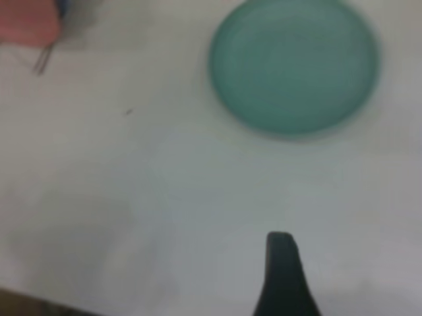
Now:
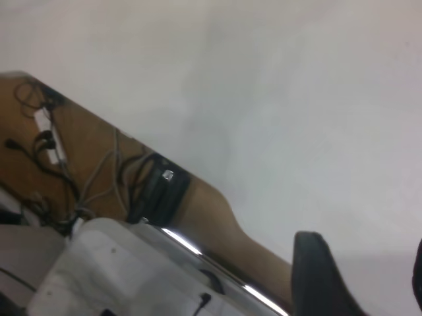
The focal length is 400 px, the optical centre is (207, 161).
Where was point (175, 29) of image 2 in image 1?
[41, 179]
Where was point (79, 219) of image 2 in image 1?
out of view
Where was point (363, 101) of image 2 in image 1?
[223, 199]
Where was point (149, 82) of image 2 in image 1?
[27, 235]
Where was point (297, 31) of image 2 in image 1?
[152, 155]
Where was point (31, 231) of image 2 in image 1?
out of view
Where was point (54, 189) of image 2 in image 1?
out of view
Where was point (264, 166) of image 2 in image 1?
[157, 284]
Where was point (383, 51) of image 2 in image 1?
[225, 154]
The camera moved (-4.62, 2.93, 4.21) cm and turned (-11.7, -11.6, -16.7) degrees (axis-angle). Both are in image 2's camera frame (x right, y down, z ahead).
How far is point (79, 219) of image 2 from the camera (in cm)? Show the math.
Match in image 1: out of view, so can't triangulate
Depth ≈ 154.8 cm
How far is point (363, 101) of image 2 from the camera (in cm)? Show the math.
Match in image 1: (223, 199)
Lens distortion: small
With the camera's turn undone = (223, 199) rotated by (11.7, 11.6, 16.7) degrees = (305, 133)
Parallax in x = 305 - 363 = -58 px
Pixels from centre = 305 - 207 = 98 px
Depth = (focal length · move right - pixels from centre · move ahead) / parallax = (400 · (-4.62) - 98 · 4.21) / (-58) = (-1848 - 412.58) / (-58) = -2260.58 / (-58) = 39.0 cm
